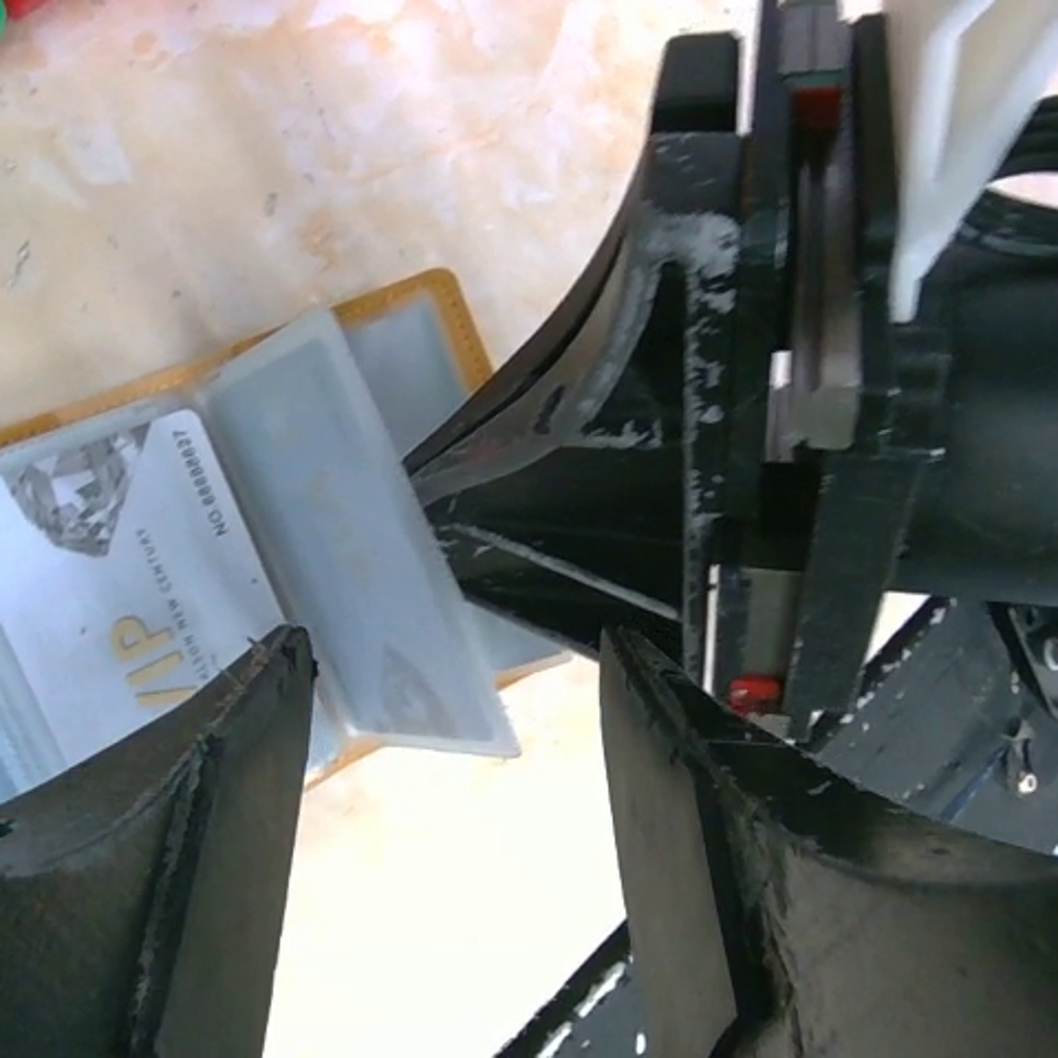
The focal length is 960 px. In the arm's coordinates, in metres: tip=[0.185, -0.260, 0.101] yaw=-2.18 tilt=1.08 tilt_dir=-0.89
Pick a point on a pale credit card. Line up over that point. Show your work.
Pale credit card: pixel (104, 538)
Where the gripper would land: (276, 656)
Offset right in the picture ≈ -0.043 m
Offset up in the picture ≈ 0.023 m
Picture right, in the arm's axes = (cos(yaw), sin(yaw)) = (cos(-2.18), sin(-2.18)) = (-0.572, -0.820)
Picture up, in the arm's axes = (-sin(yaw), cos(yaw)) = (0.820, -0.572)
Move = offset right × picture right + offset up × picture up = -0.043 × (-0.572, -0.820) + 0.023 × (0.820, -0.572) = (0.043, 0.022) m
Goal = tip + move = (0.185, -0.260) + (0.043, 0.022) = (0.228, -0.238) m
Length of the move = √(0.043² + 0.022²) = 0.048 m
Lined up to begin with (within 0.02 m)? 0.048 ≥ 0.02, so no
